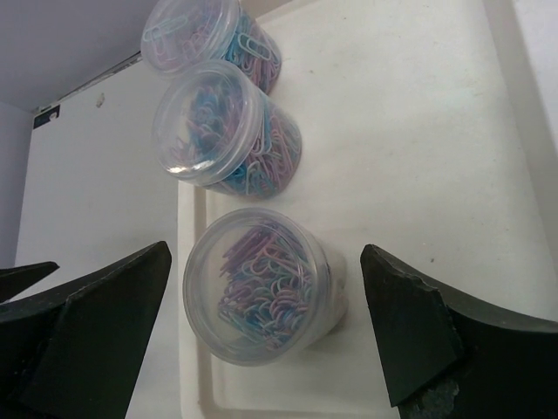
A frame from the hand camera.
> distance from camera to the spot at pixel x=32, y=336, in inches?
~2.7 inches
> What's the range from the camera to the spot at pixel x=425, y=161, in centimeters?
~15.6 centimeters
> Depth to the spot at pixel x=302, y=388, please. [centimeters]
~16.3 centimeters
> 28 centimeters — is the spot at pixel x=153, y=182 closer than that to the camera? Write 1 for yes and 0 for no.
0
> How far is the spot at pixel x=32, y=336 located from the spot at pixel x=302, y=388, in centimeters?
~12.7 centimeters
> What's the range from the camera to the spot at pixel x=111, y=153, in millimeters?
~668 millimeters
